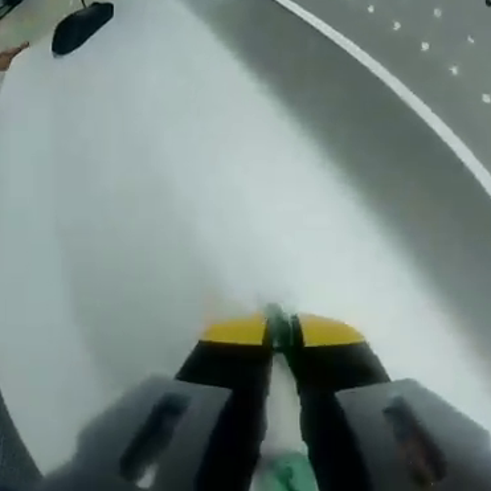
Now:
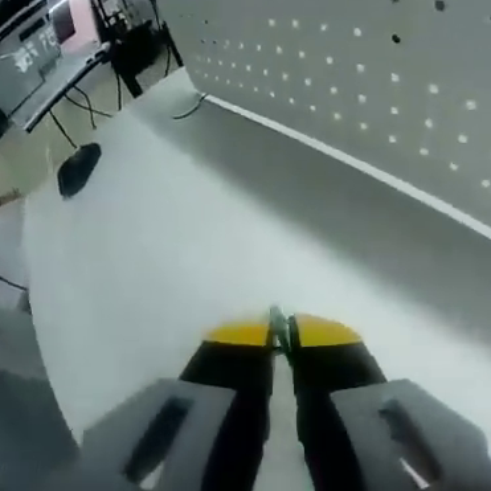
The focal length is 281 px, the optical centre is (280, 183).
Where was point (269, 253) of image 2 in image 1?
[288, 179]
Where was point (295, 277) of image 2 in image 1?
[315, 222]
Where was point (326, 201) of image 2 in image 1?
[376, 139]
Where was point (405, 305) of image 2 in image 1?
[435, 304]
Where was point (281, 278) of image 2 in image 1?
[295, 218]
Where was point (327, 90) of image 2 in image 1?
[428, 11]
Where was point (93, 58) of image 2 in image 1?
out of view
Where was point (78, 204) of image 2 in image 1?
[69, 65]
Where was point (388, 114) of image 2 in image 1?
out of view
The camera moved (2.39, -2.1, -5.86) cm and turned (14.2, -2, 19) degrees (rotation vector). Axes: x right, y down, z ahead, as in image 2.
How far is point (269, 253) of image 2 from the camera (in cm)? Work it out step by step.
Same point in image 1: (288, 179)
Lens distortion: small
Without the rotation = (288, 179) rotated by (-14.2, 2, -19) degrees = (308, 244)
Shift in x = 308 − 269 = 39 px
Pixels from centre = 308 − 280 = 28 px
Depth = (focal length × move right − pixels from centre × move ahead) / shift = (281 × 2.39 − 28 × (-5.86)) / 39 = (671.59 − (-164.08)) / 39 = 835.67 / 39 = 21.4 cm
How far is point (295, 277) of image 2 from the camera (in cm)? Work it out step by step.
Same point in image 1: (315, 222)
Lens distortion: small
Without the rotation = (315, 222) rotated by (-14.2, 2, -19) degrees = (351, 280)
Shift in x = 351 − 295 = 56 px
Pixels from centre = 351 − 280 = 71 px
Depth = (focal length × move right − pixels from centre × move ahead) / shift = (281 × 2.39 − 71 × (-5.86)) / 56 = (671.59 − (-416.06)) / 56 = 1087.65 / 56 = 19.4 cm
